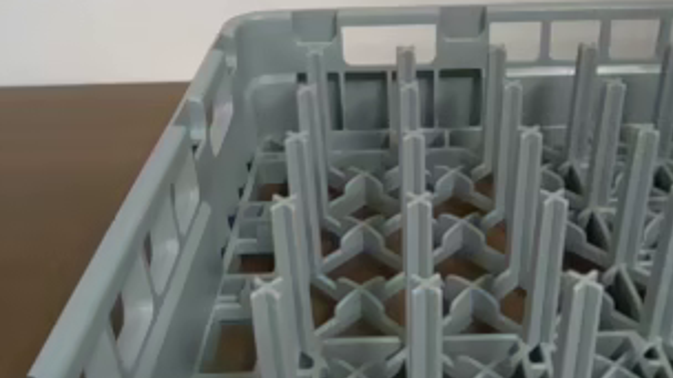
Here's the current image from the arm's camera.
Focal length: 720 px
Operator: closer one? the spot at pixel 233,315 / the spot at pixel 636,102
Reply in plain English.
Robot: The nearer one is the spot at pixel 233,315.
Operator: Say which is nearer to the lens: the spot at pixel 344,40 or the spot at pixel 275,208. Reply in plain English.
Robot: The closer one is the spot at pixel 275,208.
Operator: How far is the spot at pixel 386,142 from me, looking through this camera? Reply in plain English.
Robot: It's 49.5 centimetres away.
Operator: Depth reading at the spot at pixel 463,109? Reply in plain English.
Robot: It's 49.6 centimetres away.
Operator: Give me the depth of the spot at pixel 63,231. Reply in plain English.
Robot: 45.6 centimetres, roughly.
